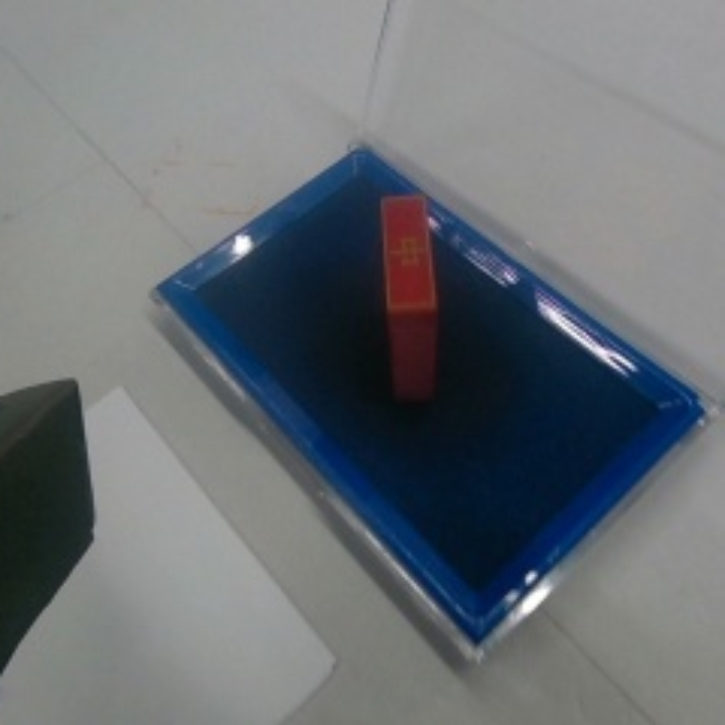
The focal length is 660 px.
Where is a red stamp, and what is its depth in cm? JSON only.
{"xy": [409, 294], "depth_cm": 13.9}
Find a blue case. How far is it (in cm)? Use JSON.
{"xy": [557, 454], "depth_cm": 16.1}
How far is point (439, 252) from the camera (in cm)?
19.4
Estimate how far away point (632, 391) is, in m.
0.17
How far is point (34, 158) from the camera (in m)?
0.25
